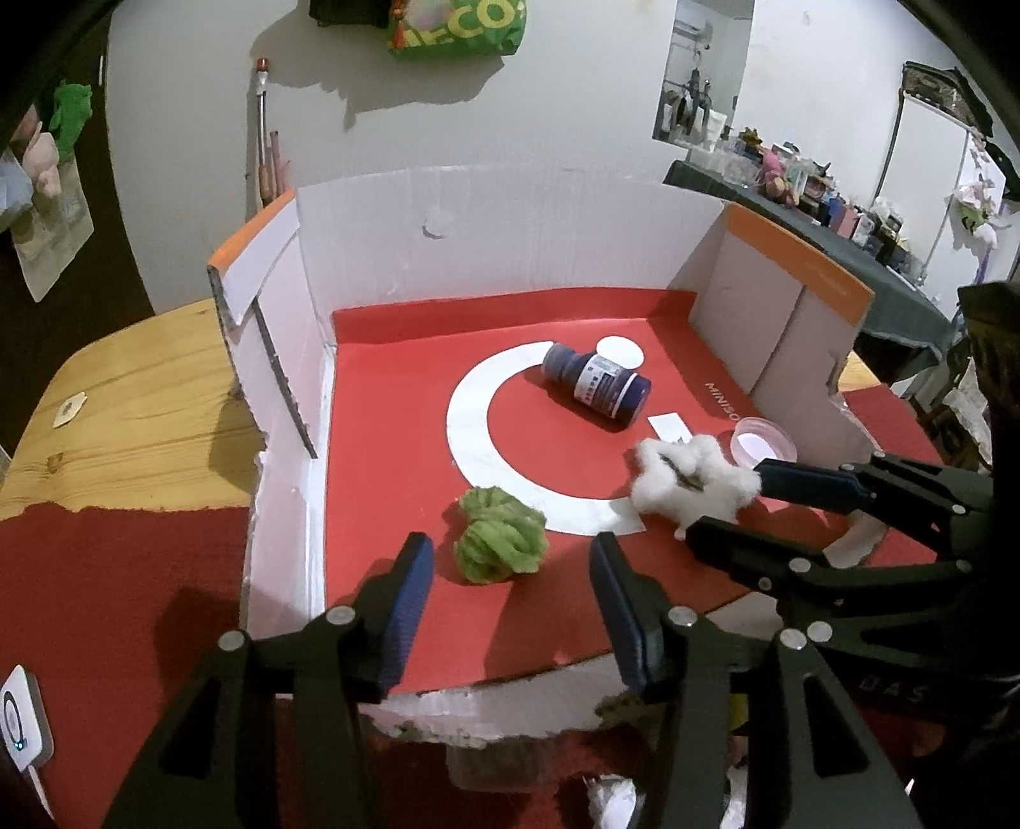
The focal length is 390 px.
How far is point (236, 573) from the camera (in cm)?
13.5
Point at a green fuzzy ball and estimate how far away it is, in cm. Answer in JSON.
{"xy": [504, 539], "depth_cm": 12.6}
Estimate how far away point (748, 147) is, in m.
0.815
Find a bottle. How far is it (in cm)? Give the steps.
Position in the image: (614, 389)
Edge pixels: (582, 403), (605, 357)
Size in the image = √((605 − 582)² + (403 − 357)²) = 51 px
Physical size ≈ 2.7 cm
Depth = focal length × physical size / size in the image = 390 × 2.7 / 51 = 20.6 cm
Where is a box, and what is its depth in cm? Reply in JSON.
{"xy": [384, 286], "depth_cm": 20.7}
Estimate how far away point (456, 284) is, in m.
0.221
